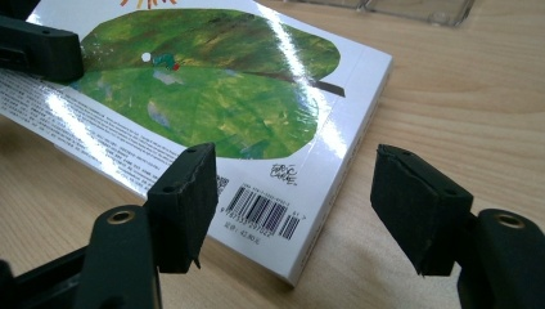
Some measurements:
Along the camera's viewing axis, the spot at (215, 256) is 0.125 m out.
The spot at (46, 43) lies at a distance from the spot at (215, 256) of about 0.125 m.
The spot at (482, 140) appears at a camera distance of 0.143 m.
As for the spot at (199, 45) and the spot at (486, 27), the farther away is the spot at (486, 27).
The distance from the spot at (486, 27) to the spot at (199, 45) is 0.209 m.
The spot at (274, 219) sits 0.115 m from the camera.
